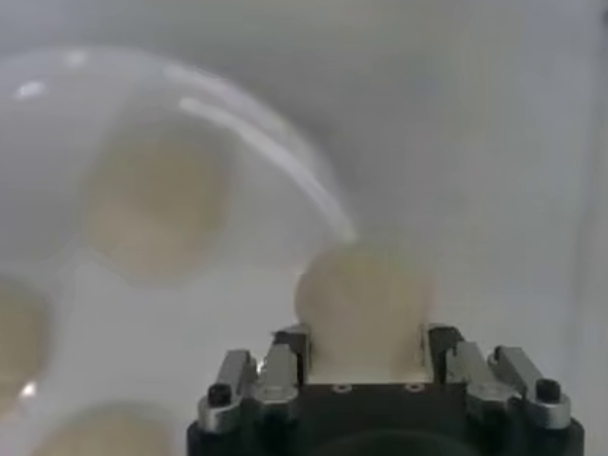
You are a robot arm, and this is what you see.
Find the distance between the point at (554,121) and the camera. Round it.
36 centimetres.

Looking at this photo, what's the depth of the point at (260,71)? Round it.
31 centimetres.

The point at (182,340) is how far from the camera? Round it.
30 centimetres.

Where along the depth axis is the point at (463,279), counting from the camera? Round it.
35 centimetres.

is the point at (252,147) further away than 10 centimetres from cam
Yes.

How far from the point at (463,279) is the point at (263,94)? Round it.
19 centimetres.

